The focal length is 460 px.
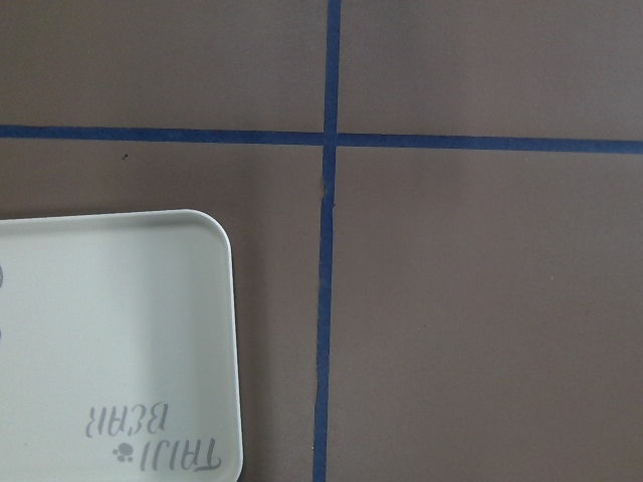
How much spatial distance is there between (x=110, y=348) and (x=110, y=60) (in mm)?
226

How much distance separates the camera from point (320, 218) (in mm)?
363

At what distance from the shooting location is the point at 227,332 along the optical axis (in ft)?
1.186

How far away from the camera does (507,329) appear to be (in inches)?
14.31

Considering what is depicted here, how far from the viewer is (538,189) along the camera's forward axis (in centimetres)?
36.2

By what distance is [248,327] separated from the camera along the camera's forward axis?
364mm

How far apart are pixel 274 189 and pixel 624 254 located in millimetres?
278

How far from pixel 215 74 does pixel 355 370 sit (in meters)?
0.255

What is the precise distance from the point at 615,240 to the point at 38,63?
472mm

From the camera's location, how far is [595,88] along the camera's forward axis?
14.20 inches

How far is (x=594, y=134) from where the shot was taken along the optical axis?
1.185 feet

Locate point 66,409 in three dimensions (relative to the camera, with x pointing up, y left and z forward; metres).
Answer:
(-0.134, 0.201, 0.364)

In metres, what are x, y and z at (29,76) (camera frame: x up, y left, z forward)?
(0.128, 0.230, 0.363)

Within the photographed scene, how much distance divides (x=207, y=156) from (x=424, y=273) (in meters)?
0.193

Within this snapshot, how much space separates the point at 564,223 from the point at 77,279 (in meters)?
0.382

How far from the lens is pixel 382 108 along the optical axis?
0.362 metres

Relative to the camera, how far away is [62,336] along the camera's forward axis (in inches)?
14.31

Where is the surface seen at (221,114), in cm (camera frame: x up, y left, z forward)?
(9.7, 7.9, 36.2)
